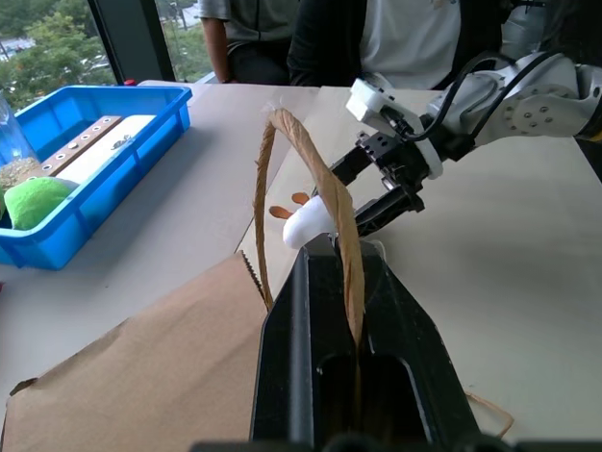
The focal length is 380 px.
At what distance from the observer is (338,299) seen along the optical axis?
0.215ft

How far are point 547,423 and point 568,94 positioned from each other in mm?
250

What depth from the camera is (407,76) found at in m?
0.90

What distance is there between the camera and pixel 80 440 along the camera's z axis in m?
0.25

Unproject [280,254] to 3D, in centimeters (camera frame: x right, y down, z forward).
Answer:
(-2.0, 2.8, 37.1)

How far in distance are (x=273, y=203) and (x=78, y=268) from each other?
0.699 feet

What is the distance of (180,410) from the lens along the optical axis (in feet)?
0.85

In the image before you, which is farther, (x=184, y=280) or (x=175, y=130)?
(x=175, y=130)

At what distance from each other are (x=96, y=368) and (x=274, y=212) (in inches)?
8.85

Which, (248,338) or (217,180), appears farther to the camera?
(217,180)

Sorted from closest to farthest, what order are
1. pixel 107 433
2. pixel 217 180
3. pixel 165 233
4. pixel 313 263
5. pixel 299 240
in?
1. pixel 313 263
2. pixel 107 433
3. pixel 299 240
4. pixel 165 233
5. pixel 217 180

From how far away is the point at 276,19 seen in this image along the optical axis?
3.894 feet

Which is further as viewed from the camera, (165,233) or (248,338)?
(165,233)

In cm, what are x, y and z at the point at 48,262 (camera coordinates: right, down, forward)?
(-24.6, 3.5, 36.8)

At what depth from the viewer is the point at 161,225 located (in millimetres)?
427

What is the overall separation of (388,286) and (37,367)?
325 mm

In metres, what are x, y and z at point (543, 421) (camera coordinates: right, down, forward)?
(0.158, 0.128, 0.243)

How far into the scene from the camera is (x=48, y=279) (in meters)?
0.37

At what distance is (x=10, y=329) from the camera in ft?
1.06

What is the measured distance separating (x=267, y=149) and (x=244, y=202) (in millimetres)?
328

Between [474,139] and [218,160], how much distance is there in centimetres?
33.0

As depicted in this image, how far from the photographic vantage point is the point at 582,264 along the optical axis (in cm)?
34.2

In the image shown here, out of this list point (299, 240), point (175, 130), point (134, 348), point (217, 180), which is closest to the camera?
point (134, 348)
